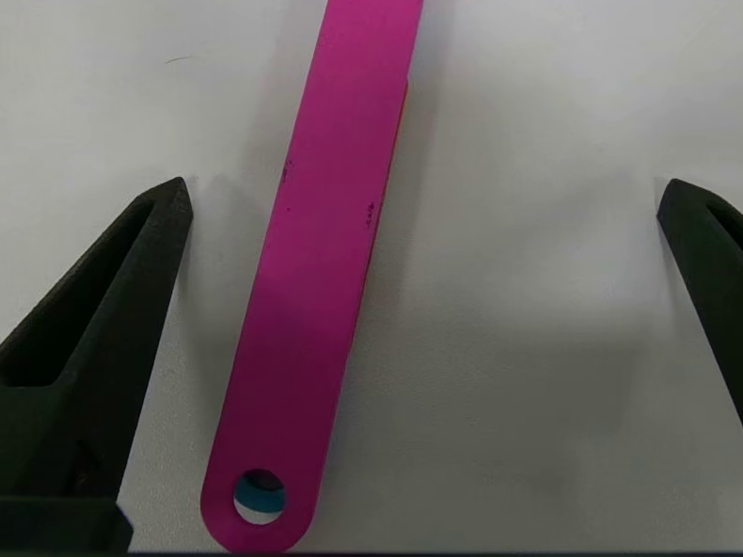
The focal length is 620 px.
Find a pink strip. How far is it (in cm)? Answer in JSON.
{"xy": [306, 295], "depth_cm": 11.3}
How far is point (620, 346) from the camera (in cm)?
12.3
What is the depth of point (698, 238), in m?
0.110
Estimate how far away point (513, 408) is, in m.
0.120
